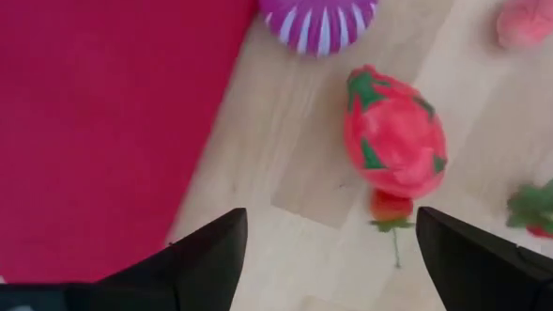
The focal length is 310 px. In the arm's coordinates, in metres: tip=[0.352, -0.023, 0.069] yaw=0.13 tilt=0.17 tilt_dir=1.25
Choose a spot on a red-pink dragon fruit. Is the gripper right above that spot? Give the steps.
Red-pink dragon fruit: at (396, 132)
Spot straight below the gripper: (309, 173)
Error right in the image ≈ 0.034 m
Error up in the image ≈ 0.029 m
Image right, in the arm's axes = (cos(yaw), sin(yaw)) = (cos(0.13), sin(0.13)) = (0.992, 0.130)
Image up, in the arm's axes = (-sin(yaw), cos(yaw)) = (-0.130, 0.992)
Move = error right × image right + error up × image up = 0.034 × (0.992, 0.130) + 0.029 × (-0.130, 0.992) = (0.030, 0.033) m
New position = tip + move = (0.352, -0.023) + (0.030, 0.033) = (0.382, 0.010) m
Distance to move = √(0.030² + 0.033²) = 0.045 m
Lined up (within 0.02 m)? 0.045 ≥ 0.02, so no
